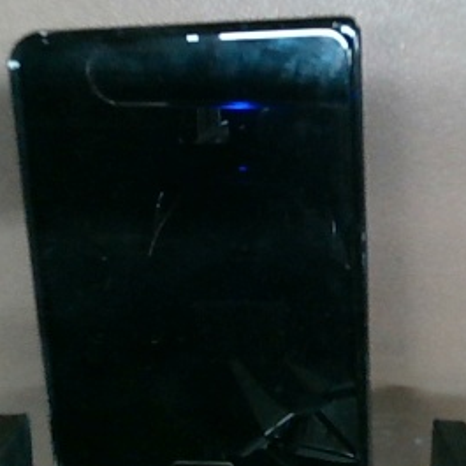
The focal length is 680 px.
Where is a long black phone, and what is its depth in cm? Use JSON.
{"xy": [194, 289], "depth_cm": 13.8}
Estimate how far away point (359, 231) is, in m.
0.137
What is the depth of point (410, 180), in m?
0.155
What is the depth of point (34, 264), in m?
0.140
